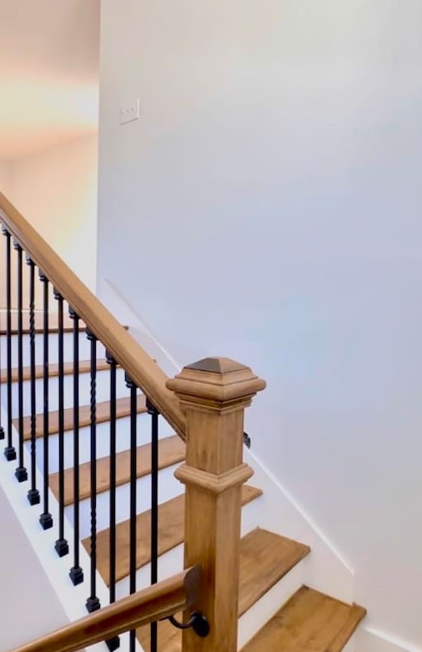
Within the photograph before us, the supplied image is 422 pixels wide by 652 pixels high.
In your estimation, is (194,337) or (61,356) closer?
(61,356)

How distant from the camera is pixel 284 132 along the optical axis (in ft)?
6.39

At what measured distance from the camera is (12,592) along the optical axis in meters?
1.30

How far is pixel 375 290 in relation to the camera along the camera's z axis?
5.59ft

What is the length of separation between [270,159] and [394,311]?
2.84 feet

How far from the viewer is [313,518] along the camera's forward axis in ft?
6.03

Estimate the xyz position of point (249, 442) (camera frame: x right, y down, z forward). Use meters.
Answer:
(0.17, 0.52, 1.96)

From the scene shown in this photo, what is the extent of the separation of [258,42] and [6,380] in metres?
1.82

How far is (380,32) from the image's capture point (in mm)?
1699

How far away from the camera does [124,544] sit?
1.50 meters

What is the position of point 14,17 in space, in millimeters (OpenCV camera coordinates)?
(-1377, -2160, 3208)

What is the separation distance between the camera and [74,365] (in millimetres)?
1256

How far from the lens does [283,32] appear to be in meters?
1.95

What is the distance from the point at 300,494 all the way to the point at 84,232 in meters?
4.37

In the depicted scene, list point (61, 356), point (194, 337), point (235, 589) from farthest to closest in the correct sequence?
point (194, 337) → point (61, 356) → point (235, 589)

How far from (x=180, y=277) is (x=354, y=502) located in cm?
133

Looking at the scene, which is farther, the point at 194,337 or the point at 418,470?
the point at 194,337

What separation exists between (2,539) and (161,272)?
1466mm

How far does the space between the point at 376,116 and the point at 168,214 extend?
3.59ft

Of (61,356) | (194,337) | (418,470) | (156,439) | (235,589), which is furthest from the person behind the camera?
(194,337)

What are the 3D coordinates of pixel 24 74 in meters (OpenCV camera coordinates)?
(-1.64, -2.21, 4.01)

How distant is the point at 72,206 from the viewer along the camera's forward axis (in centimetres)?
549

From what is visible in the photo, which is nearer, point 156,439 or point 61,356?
point 156,439
